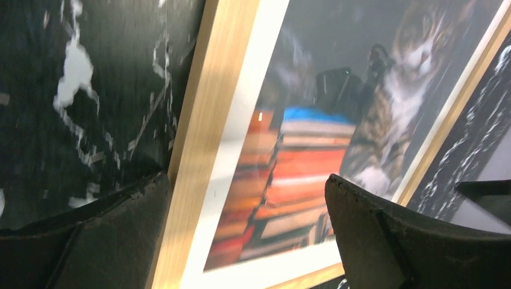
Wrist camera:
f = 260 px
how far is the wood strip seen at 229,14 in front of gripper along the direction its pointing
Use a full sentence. Counting only the direction the gripper points, the wood strip seen at 229,14 is ahead of the jaw tips by 4.9 centimeters.
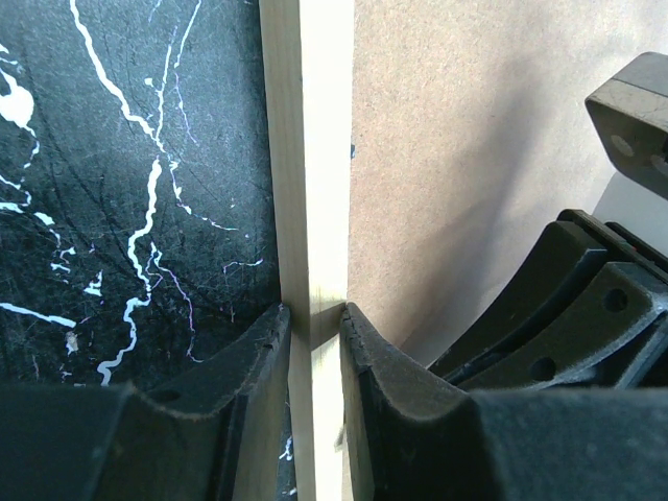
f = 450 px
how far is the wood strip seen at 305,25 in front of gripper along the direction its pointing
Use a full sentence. Counting only the direction the gripper points, the wood strip seen at 305,25 is ahead of the jaw tips by 1.9 centimeters.
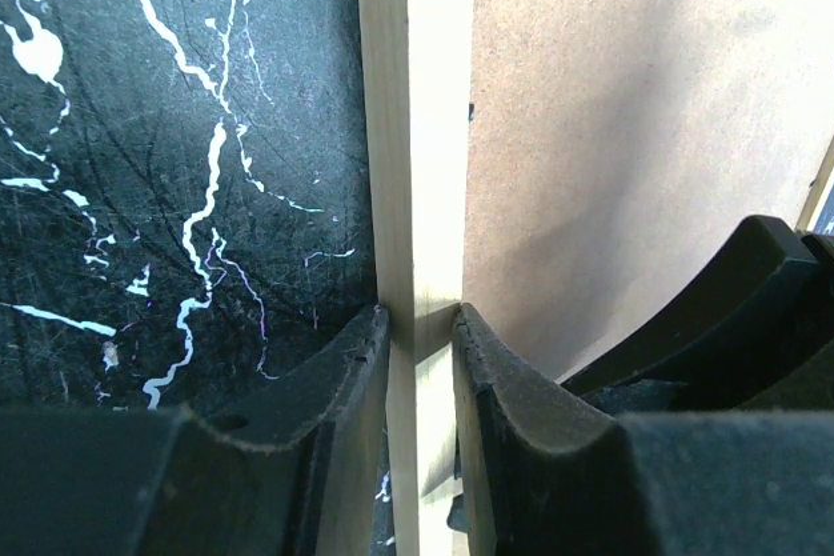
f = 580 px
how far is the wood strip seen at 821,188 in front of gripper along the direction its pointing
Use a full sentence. Counting only the direction the gripper points, the wood strip seen at 821,188 is ahead of the jaw tips by 18.4 centimeters.
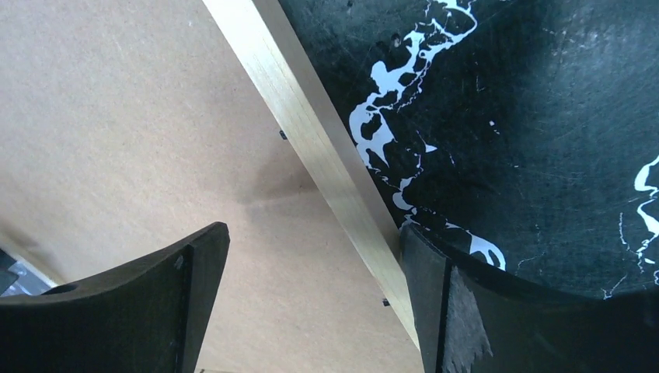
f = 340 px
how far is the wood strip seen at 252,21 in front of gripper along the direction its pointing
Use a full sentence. Counting only the direction the gripper points, the wood strip seen at 252,21 is ahead of the jaw tips by 2.6 centimeters.
